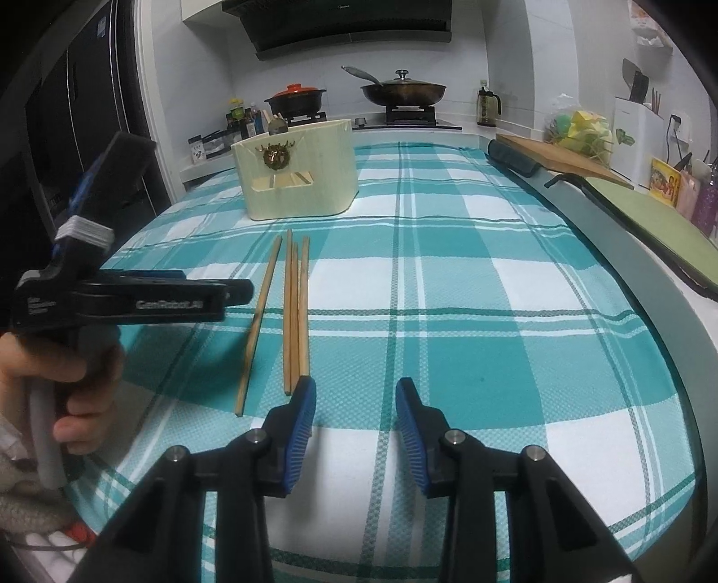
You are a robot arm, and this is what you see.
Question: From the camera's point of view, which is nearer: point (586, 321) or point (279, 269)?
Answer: Point (586, 321)

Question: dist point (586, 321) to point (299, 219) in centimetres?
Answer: 35.9 centimeters

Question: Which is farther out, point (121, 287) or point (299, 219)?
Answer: Point (299, 219)

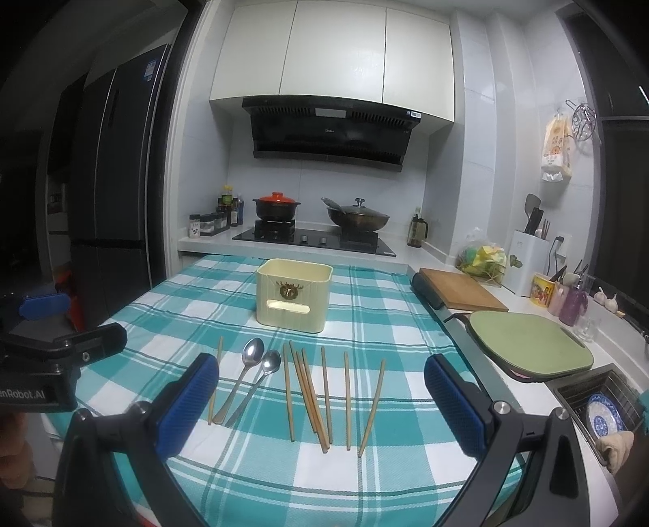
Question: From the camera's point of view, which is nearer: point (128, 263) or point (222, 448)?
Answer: Point (222, 448)

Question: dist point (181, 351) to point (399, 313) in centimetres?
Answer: 55.8 centimeters

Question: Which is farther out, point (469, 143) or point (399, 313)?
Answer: Point (469, 143)

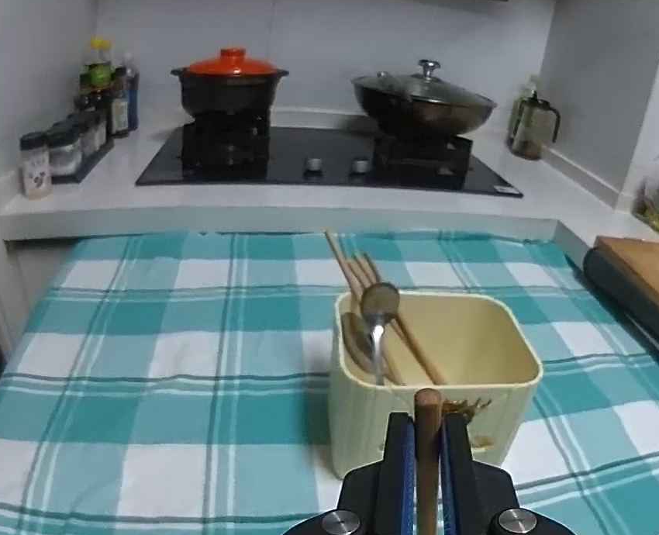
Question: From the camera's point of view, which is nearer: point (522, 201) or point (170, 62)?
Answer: Point (522, 201)

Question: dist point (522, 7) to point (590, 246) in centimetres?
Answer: 83.1 centimeters

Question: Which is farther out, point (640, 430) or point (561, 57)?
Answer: Point (561, 57)

